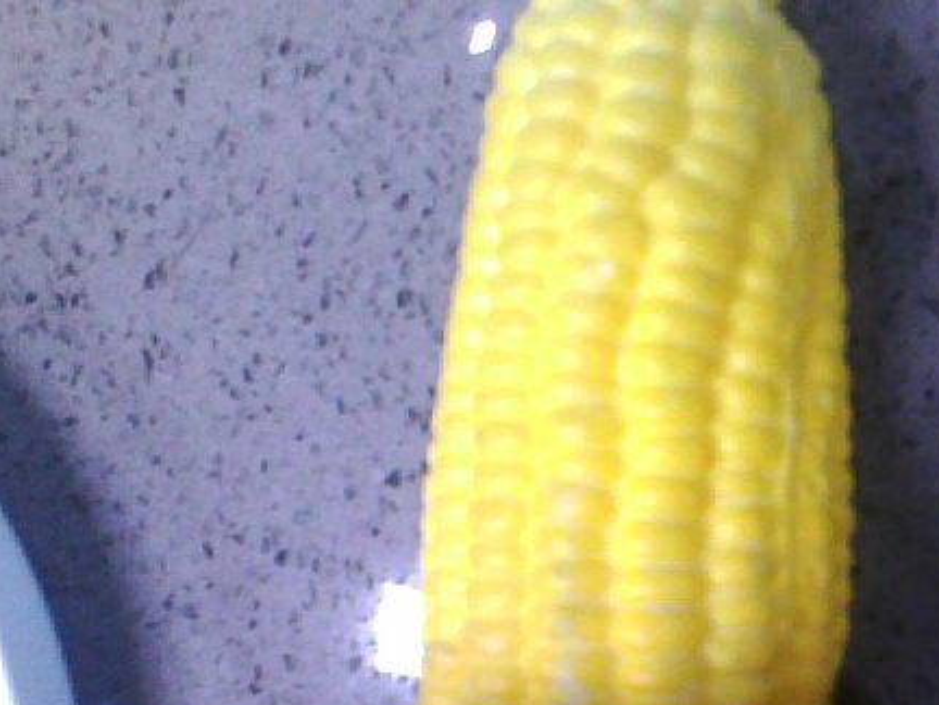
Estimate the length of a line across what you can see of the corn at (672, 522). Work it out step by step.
Physical size ≈ 4.3 cm
Edge pixels: (427, 519), (851, 525)
Size in pixels = √((851 - 427)² + (525 - 519)²) = 424 px
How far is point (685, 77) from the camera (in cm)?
10.4
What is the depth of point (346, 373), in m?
0.160
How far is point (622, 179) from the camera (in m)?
0.101
